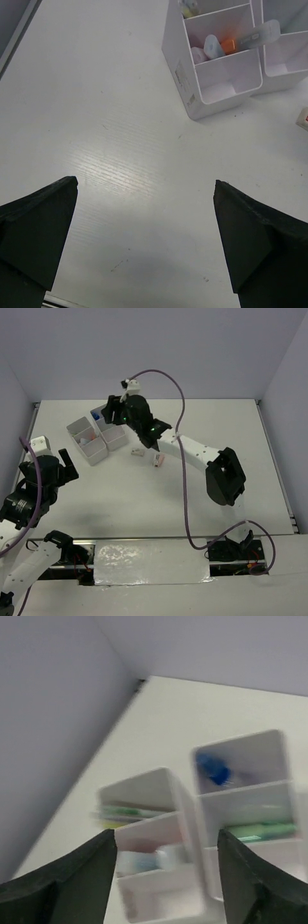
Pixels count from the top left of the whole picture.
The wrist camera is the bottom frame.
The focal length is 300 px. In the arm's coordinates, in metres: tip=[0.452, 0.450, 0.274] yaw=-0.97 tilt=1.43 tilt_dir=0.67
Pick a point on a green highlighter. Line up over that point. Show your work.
Green highlighter: pixel (259, 830)
Spot straight below the gripper: (266, 918)
Error right in the picture ≈ 0.012 m (measured parallel to the ground, though from here the point appears left of the landing spot)
Error up in the picture ≈ 0.091 m
Picture right, in the arm's axes = (cos(yaw), sin(yaw)) = (cos(-0.97), sin(-0.97)) = (0.565, -0.825)
Picture up, in the arm's axes = (-sin(yaw), cos(yaw)) = (0.825, 0.565)
Move = error right × picture right + error up × picture up = 0.012 × (0.565, -0.825) + 0.091 × (0.825, 0.565) = (0.082, 0.042) m
Goal = tip + move = (0.452, 0.450) + (0.082, 0.042) = (0.534, 0.492) m
Length of the move = √(0.082² + 0.042²) = 0.092 m
Already lined up (within 0.02 m)? 0.092 ≥ 0.02, so no
